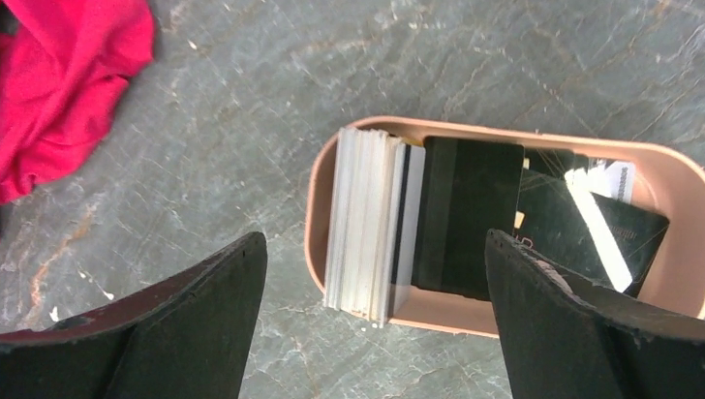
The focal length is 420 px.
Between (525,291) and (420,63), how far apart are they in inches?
6.55

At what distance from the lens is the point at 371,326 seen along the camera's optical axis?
0.845 feet

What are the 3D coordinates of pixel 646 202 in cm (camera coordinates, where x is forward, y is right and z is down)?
(21.0, 15.5, 0.2)

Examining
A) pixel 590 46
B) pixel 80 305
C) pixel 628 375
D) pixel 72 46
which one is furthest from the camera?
pixel 80 305

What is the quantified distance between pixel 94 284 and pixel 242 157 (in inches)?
5.60

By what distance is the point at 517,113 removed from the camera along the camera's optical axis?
0.23 metres

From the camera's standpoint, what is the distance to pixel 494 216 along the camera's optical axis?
0.22 m

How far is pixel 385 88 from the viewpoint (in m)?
0.24

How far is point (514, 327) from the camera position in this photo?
0.11 m

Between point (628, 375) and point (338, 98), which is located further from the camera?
point (338, 98)

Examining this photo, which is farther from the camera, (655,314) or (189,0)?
(189,0)

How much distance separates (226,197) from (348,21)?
0.13 m

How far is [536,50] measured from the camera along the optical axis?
221 millimetres

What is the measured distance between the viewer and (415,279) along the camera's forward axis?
0.24m

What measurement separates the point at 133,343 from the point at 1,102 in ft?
0.94

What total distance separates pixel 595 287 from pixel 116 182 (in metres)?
0.29

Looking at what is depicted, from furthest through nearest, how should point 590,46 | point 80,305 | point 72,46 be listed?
point 80,305 → point 72,46 → point 590,46

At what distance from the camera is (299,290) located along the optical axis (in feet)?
0.87

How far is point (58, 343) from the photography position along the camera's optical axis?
57mm

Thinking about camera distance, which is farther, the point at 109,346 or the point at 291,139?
the point at 291,139

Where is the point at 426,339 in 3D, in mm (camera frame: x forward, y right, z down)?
(251, 45, 84)

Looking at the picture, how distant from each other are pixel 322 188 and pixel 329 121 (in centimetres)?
5.4

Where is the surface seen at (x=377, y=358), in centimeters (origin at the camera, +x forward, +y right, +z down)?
(25.9, 1.6, 9.8)
